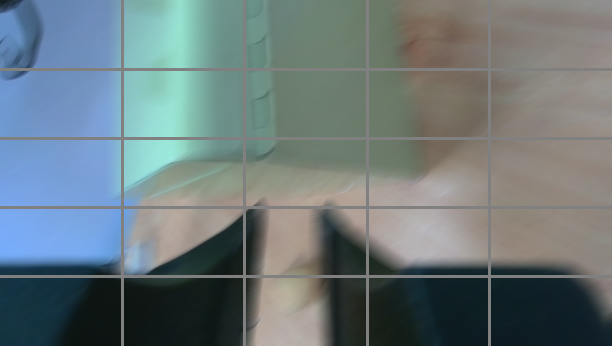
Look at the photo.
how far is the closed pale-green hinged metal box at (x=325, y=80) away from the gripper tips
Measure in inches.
2.8 inches
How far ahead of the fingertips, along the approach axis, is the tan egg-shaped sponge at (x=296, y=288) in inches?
0.9 inches
